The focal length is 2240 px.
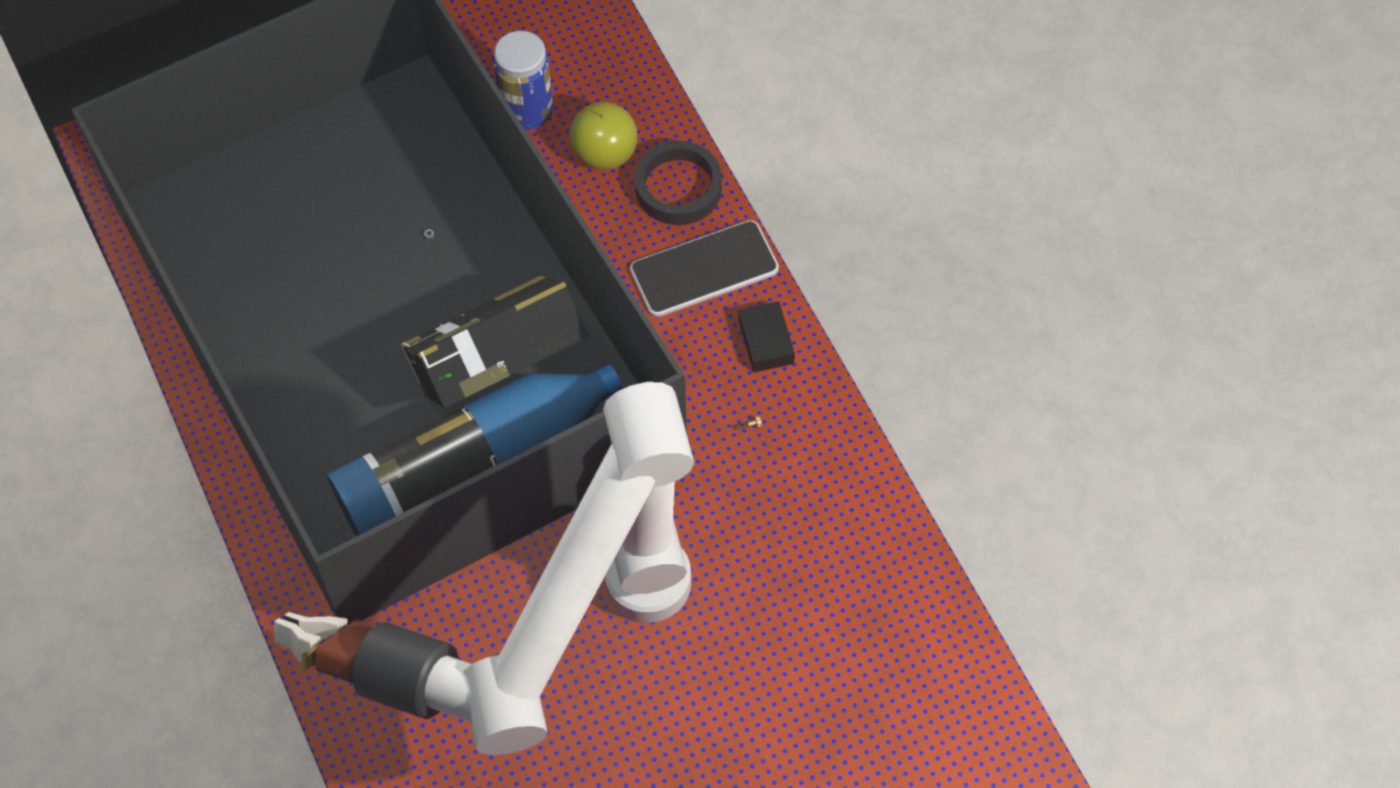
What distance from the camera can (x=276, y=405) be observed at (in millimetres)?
2380

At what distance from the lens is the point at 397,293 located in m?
2.443

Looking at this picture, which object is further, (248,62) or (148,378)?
(148,378)

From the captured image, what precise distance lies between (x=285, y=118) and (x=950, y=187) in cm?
111.0

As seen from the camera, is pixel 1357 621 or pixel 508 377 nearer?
pixel 508 377

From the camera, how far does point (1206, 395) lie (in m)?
3.115

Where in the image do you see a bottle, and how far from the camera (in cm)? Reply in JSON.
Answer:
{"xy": [466, 444], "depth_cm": 226.0}

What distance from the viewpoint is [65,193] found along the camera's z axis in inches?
129.35

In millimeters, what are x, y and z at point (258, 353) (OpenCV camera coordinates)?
(-474, -43, 2409)

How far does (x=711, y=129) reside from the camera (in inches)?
131.11

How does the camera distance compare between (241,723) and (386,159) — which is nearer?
(386,159)

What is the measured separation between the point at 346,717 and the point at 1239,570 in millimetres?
1321

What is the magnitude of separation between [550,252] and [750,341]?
25.2 cm

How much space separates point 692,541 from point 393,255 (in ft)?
1.561

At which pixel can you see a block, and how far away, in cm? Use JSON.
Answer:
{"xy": [766, 336], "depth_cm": 239.1}

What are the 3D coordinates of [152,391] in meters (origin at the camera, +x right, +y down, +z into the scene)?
(-0.764, -0.003, 3.130)

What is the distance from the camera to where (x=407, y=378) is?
7.854 ft

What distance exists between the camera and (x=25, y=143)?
131.00 inches

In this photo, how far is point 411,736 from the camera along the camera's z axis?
7.249 feet
